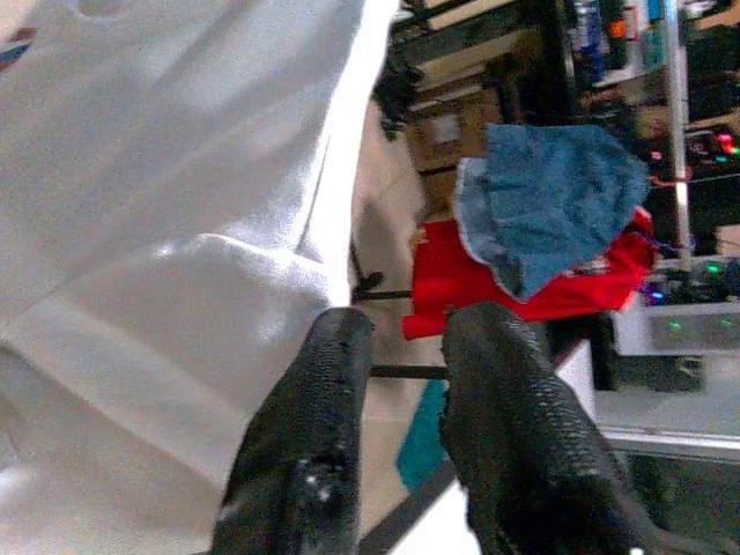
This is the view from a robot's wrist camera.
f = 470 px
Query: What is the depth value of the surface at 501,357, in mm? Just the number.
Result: 71
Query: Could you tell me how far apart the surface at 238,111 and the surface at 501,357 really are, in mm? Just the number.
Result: 124
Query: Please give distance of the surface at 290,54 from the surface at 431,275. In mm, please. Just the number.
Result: 1028
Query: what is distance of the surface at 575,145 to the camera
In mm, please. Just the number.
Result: 1061
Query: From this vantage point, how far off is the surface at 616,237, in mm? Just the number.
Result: 942
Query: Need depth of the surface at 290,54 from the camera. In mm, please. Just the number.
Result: 157
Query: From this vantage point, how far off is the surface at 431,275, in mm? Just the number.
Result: 1166
